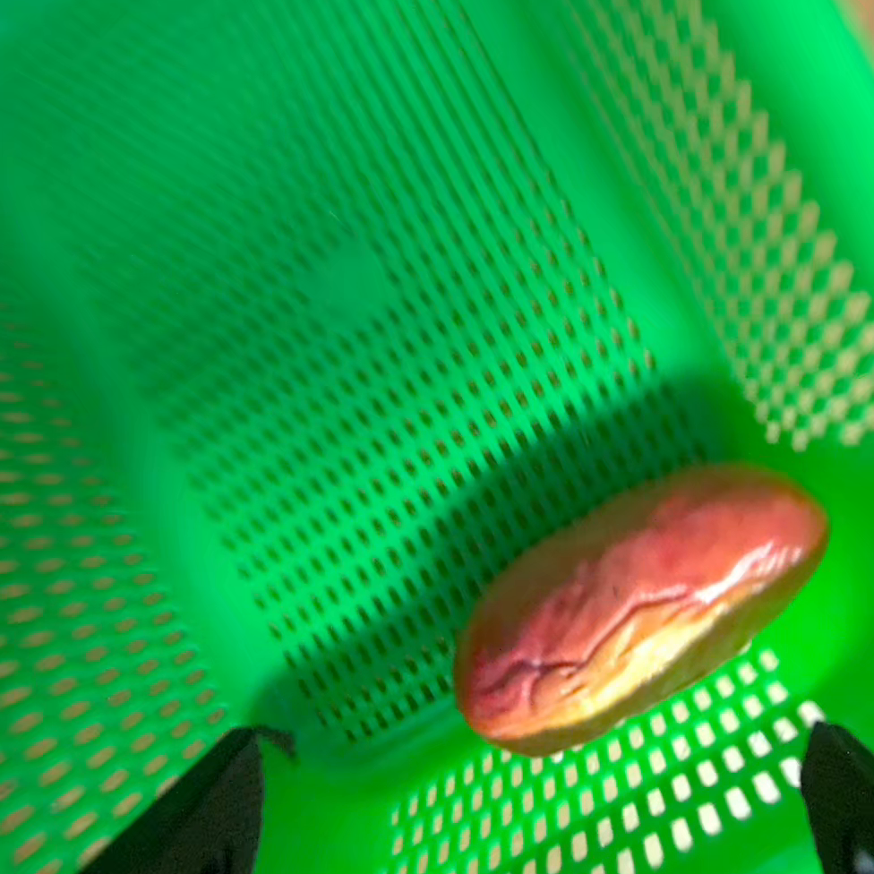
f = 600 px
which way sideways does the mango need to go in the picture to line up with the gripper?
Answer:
left
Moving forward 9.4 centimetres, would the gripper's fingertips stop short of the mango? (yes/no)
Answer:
no
